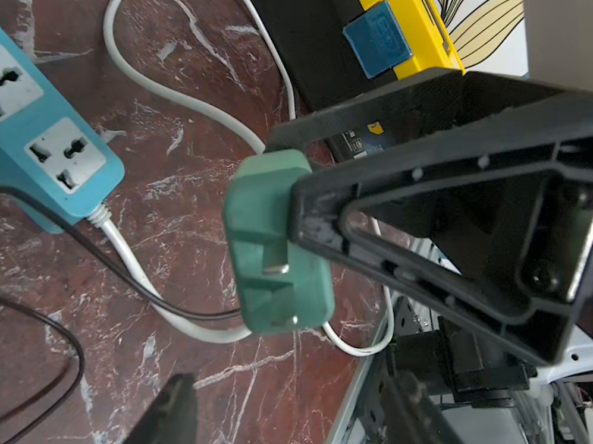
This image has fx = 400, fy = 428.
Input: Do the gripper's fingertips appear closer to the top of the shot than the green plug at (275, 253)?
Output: No.
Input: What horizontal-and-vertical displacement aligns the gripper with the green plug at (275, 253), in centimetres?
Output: Lining the jaws up with the green plug at (275, 253) requires a translation of 0.4 cm to the left and 2.0 cm up.
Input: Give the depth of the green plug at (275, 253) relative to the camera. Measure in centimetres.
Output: From the look of it, the green plug at (275, 253) is 10.6 cm from the camera.
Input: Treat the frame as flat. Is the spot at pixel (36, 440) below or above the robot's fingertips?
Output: In the frame, the spot at pixel (36, 440) is below the robot's fingertips.
